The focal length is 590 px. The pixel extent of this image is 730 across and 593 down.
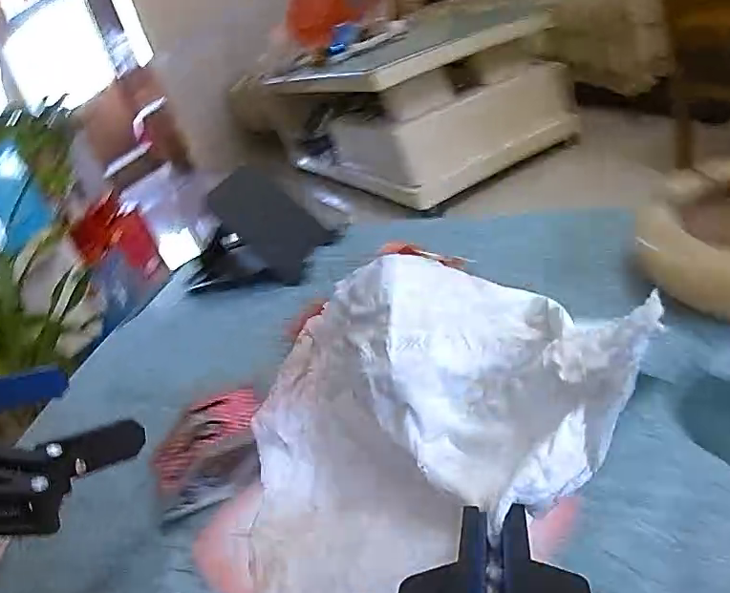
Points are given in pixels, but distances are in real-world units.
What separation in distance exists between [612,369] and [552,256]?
214 millimetres

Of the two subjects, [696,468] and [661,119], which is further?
[661,119]

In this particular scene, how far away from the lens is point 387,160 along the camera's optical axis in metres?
1.642

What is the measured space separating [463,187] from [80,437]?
148.1cm

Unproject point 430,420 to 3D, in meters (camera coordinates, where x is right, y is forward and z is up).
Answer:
(0.016, 0.139, -0.030)

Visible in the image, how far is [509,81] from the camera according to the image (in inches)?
61.90

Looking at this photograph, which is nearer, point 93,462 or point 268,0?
point 93,462

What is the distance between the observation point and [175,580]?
24.1cm

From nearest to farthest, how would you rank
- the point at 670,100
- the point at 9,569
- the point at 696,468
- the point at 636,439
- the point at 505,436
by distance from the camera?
the point at 505,436, the point at 696,468, the point at 636,439, the point at 9,569, the point at 670,100

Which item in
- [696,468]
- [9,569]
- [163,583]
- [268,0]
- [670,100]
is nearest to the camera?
[696,468]

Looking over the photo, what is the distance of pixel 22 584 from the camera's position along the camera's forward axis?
0.936 ft

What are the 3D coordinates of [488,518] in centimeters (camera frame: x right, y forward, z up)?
(2.6, 11.7, -4.7)

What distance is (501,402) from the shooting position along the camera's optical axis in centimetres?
13.9

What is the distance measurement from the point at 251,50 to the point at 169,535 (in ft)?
11.729

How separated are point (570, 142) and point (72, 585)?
5.827 ft

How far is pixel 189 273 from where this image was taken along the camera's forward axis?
0.555m

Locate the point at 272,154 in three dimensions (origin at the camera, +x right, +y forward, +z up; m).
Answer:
(-0.521, 3.132, 0.778)

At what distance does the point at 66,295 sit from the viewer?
85.5 cm

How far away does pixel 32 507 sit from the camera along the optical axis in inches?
7.02

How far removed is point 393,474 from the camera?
14.5 centimetres

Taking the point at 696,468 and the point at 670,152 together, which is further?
the point at 670,152

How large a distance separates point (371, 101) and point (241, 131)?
1.932 metres

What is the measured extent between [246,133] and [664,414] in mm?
3596
